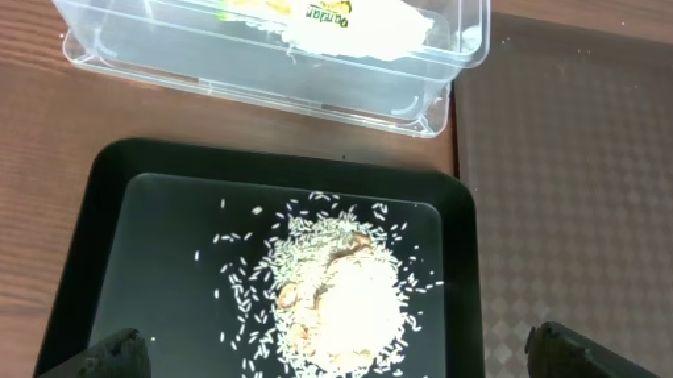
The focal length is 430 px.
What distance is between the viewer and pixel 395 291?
0.323 meters

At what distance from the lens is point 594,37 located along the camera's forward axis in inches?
17.79

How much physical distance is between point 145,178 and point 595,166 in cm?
39.3

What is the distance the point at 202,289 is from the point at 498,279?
0.748 ft

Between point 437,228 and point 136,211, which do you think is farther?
point 437,228

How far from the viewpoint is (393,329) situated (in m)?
0.312

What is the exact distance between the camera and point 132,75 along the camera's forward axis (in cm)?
35.4

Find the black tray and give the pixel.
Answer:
[96,290]

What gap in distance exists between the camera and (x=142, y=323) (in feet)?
0.947

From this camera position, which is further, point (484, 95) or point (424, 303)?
point (484, 95)

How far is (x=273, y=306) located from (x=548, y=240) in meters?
0.235

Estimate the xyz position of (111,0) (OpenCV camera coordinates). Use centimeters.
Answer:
(-14.8, -12.4, 28.1)

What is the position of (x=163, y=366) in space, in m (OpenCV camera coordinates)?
(-0.115, 0.119, 0.281)

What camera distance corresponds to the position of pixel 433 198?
1.137ft

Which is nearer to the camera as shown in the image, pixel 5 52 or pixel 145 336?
pixel 145 336

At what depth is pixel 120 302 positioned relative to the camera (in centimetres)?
29.1

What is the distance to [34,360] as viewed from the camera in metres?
0.272

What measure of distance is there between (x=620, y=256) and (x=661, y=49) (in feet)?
0.824
